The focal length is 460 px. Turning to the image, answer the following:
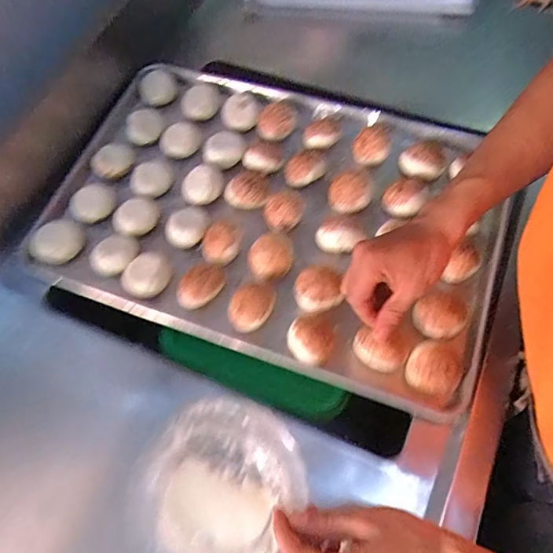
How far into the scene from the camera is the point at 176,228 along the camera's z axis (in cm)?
62.4

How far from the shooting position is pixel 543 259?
387 mm

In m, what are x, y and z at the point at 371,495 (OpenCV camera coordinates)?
(0.105, 0.243, 0.507)

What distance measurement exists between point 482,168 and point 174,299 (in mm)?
380

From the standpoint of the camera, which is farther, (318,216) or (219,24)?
(219,24)

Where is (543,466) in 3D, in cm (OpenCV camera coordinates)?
(27.6, 19.7, 47.3)

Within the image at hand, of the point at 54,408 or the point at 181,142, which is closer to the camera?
the point at 54,408

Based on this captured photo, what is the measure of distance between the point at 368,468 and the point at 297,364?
14.0 cm

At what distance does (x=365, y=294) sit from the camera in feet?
1.381

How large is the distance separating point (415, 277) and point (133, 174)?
45.5 cm

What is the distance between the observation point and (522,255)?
0.449 m

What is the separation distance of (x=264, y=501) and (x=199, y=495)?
7.2 cm

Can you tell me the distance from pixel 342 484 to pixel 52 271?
1.497ft

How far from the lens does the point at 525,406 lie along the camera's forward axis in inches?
19.81

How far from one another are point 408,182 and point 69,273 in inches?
18.52

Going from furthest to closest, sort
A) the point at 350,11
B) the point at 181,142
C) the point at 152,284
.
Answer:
the point at 350,11
the point at 181,142
the point at 152,284

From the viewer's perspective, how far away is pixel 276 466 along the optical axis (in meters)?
0.498

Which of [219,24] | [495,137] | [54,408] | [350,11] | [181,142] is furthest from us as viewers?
[219,24]

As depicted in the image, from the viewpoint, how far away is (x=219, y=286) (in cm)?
57.8

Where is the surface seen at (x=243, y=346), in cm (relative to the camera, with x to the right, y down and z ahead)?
(-3.9, 8.4, 54.9)

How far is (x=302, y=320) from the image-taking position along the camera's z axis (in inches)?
21.39

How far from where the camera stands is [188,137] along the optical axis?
0.724m

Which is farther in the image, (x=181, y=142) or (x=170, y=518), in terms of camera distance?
(x=181, y=142)
